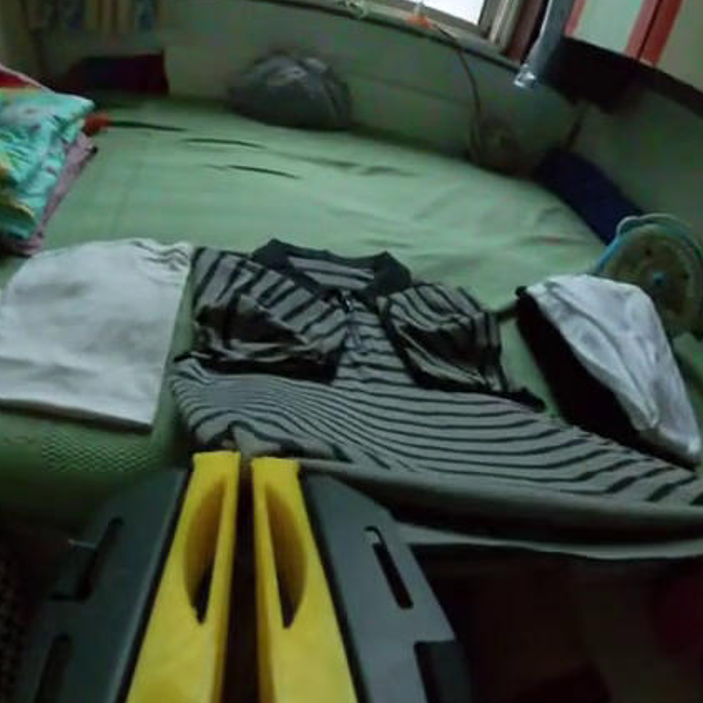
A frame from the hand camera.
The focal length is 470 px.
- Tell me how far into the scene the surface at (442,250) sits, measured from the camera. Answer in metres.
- Depth: 1.23 m.
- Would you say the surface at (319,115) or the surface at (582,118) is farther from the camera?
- Probably the surface at (582,118).
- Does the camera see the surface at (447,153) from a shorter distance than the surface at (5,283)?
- No.
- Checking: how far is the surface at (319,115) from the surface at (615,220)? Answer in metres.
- I'd say 1.27 m.
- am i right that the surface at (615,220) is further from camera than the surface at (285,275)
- Yes.
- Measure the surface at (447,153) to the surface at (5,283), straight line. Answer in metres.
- Approximately 1.91 m.
